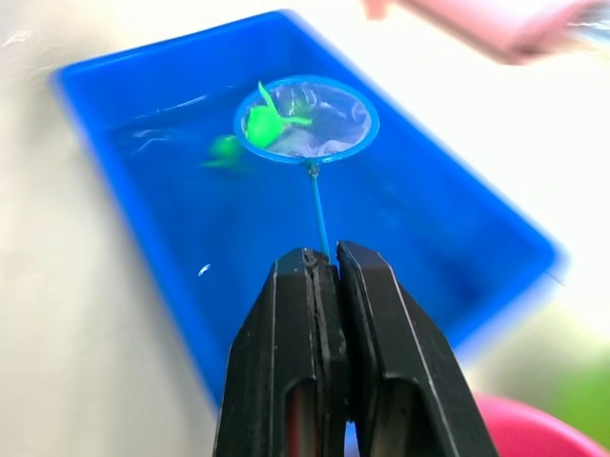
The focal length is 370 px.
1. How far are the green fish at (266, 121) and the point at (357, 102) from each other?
4.9 centimetres
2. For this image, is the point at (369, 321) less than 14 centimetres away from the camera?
yes
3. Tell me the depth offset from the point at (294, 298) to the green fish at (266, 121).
13.3 centimetres
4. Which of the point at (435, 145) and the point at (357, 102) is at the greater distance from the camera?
the point at (435, 145)
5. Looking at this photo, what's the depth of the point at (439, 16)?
49.9 centimetres
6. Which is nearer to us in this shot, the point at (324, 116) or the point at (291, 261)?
the point at (291, 261)
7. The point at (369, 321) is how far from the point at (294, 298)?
1.3 centimetres
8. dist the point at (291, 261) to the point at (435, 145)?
18.6 centimetres
